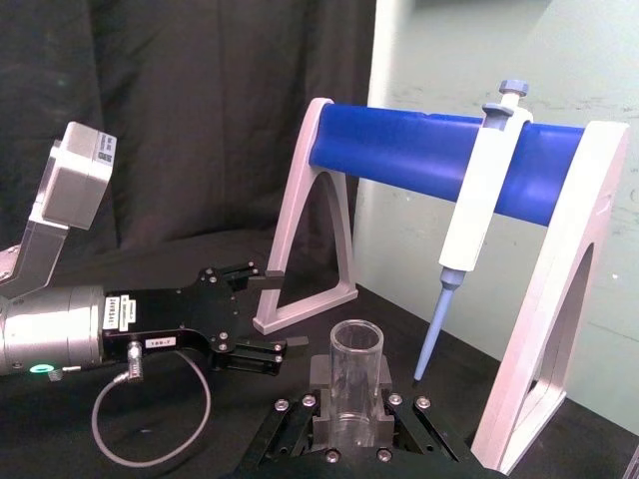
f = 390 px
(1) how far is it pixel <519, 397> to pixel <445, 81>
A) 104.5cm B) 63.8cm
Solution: B)
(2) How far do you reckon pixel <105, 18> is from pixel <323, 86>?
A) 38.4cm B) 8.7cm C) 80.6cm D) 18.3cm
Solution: A)
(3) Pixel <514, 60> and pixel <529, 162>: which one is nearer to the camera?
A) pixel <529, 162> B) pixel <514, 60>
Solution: A)
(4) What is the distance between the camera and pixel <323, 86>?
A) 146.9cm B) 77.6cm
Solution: B)
